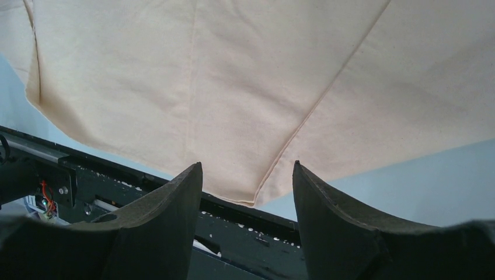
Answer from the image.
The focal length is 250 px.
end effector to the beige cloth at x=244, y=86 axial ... 13.5 cm.
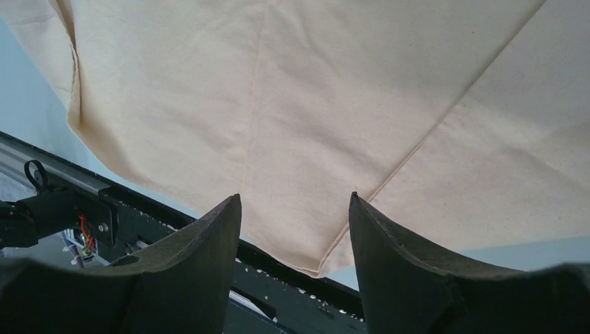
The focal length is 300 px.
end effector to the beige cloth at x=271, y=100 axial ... 14.3 cm.
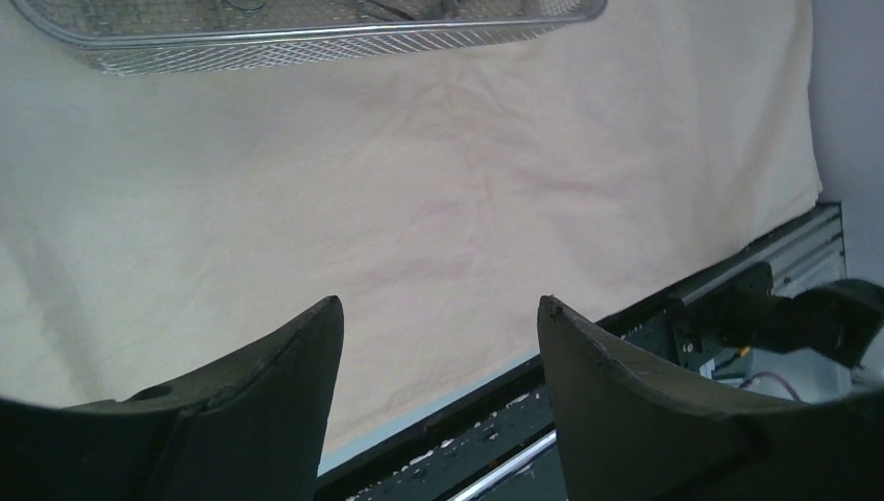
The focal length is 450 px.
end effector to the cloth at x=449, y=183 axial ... 18.1 cm.
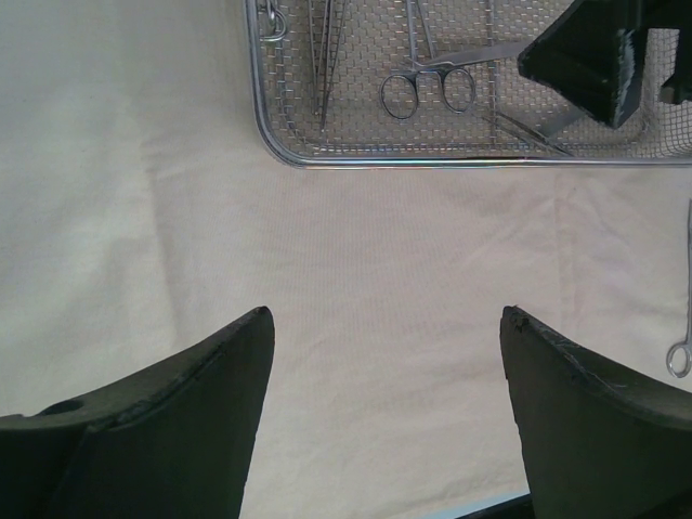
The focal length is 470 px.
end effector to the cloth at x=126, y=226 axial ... 10.7 cm.
